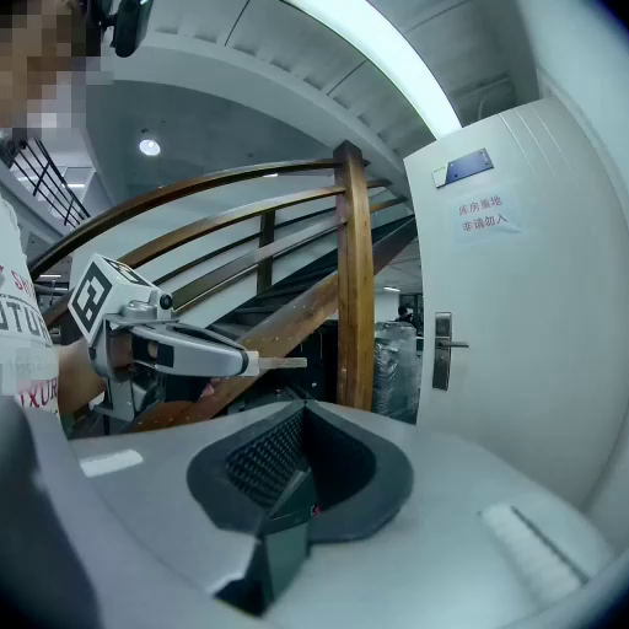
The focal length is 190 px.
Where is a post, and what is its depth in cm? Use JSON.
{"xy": [355, 247], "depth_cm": 101.1}
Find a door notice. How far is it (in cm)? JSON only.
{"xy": [469, 221], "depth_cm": 60.2}
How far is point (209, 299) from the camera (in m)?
1.941
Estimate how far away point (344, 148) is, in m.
1.041
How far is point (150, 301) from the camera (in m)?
0.165
